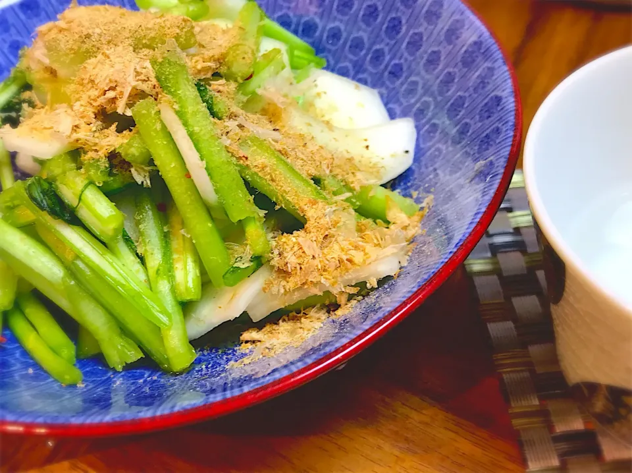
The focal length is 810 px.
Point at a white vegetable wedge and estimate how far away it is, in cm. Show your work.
Pixel: (302, 293)
Edges: (247, 311), (403, 257)
Size in pixels = sqrt((403 - 247)^2 + (311 - 257)^2) = 165 px
Real size: about 3.6 cm
Depth = focal length * real size / size in pixels = 810 * 3.6 / 165 = 17.7 cm
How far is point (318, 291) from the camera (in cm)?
17.4
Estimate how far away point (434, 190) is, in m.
0.195
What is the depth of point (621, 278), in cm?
17.2
